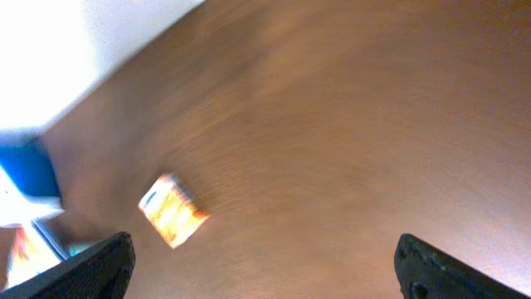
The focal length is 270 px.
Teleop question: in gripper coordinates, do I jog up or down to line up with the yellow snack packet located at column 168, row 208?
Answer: The gripper should go down.
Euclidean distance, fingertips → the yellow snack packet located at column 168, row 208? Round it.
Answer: It's 28 cm.
